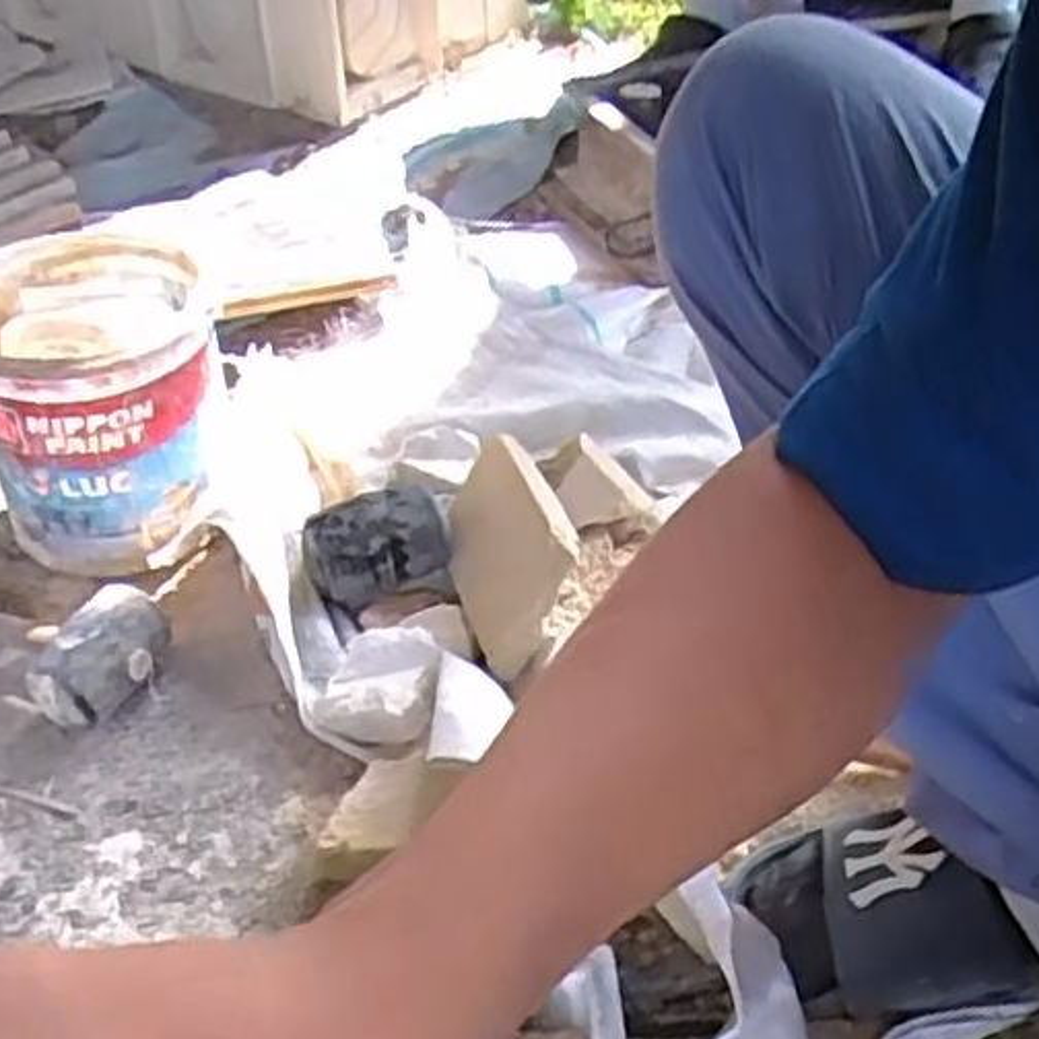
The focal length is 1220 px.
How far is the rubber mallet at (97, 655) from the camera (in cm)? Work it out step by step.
Endpoints: (43, 712), (158, 606)
Actual size ≈ 10.4 cm
Size in pixels = √((158 − 43)² + (712 − 606)²) = 156 px
Distance from the camera = focal length × actual size / size in pixels = 1220 × 10.4 / 156 = 81.3 cm
